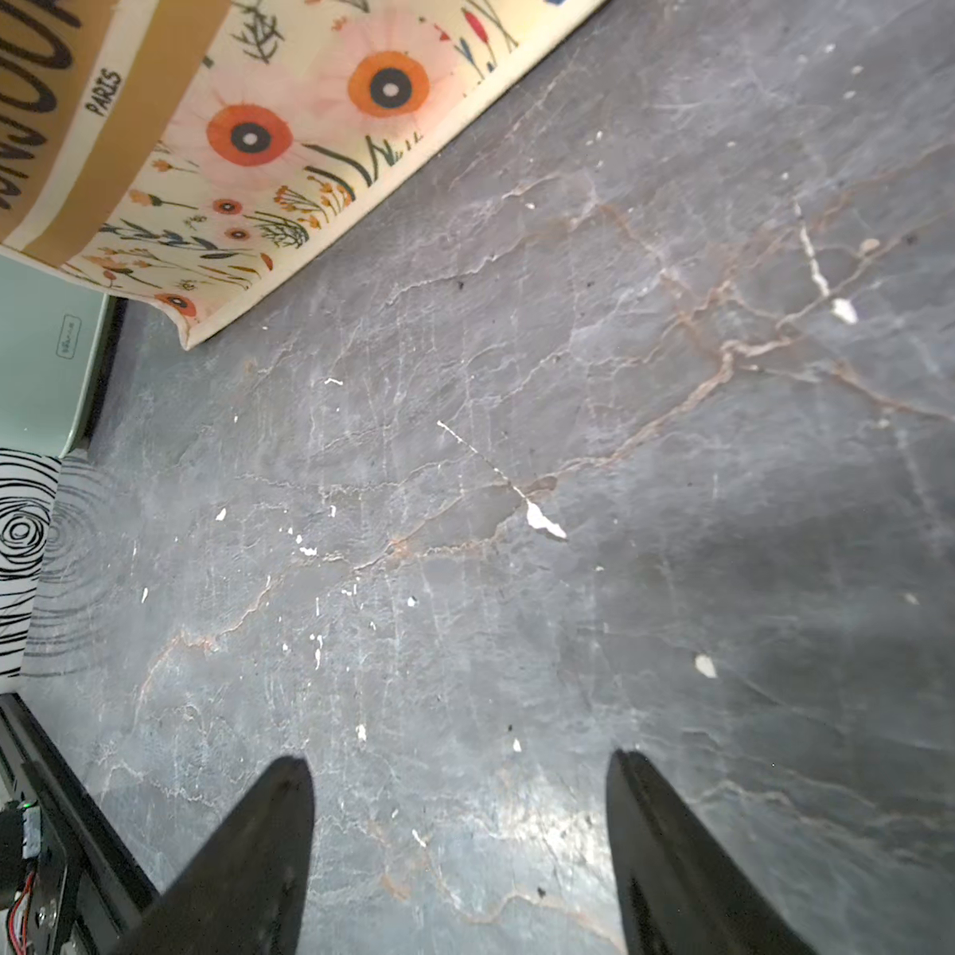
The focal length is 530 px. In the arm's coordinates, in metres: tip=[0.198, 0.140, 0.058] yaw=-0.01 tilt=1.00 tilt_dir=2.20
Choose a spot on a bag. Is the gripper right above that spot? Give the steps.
Bag: pixel (157, 147)
Spot straight below the gripper: (606, 742)
Gap right in the image ≈ -0.138 m
Gap up in the image ≈ 0.200 m
Image right, in the arm's axes = (cos(yaw), sin(yaw)) = (cos(-0.01), sin(-0.01)) = (1.000, -0.010)
Image up, in the arm's axes = (-sin(yaw), cos(yaw)) = (0.010, 1.000)
Move = gap right × image right + gap up × image up = -0.138 × (1.000, -0.010) + 0.200 × (0.010, 1.000) = (-0.136, 0.201) m
New position = tip + move = (0.198, 0.140) + (-0.136, 0.201) = (0.062, 0.341) m
Distance to move = √((-0.136)² + 0.201²) = 0.243 m
Lined up (within 0.02 m)? 0.243 ≥ 0.02, so no
